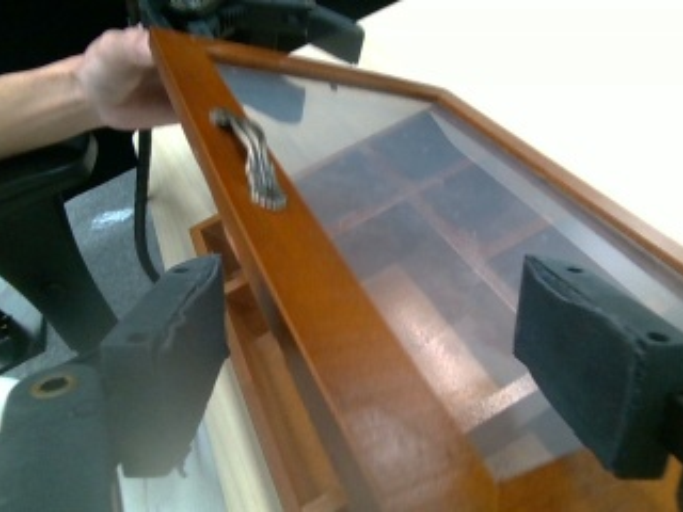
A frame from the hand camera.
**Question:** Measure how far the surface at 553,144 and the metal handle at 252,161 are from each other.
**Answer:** around 0.271 m

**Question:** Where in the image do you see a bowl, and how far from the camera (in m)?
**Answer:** no bowl in this image

